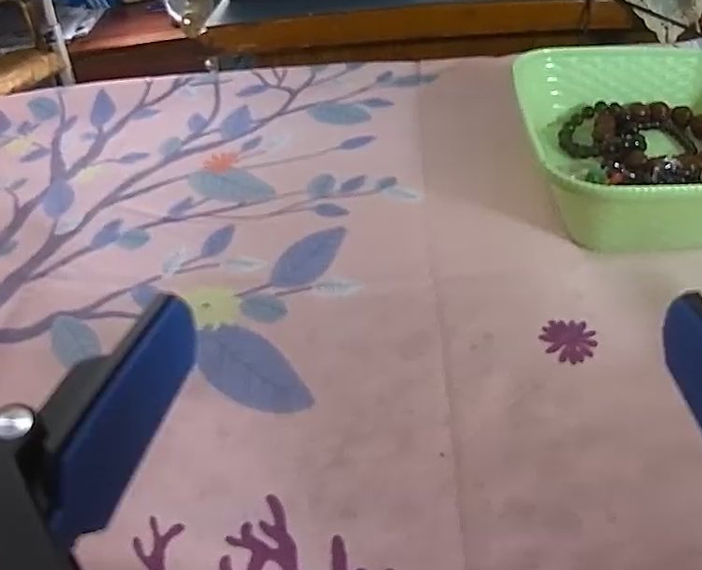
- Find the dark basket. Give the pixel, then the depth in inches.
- I can't spot any dark basket.
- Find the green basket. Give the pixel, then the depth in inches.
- column 675, row 202, 9.2 inches
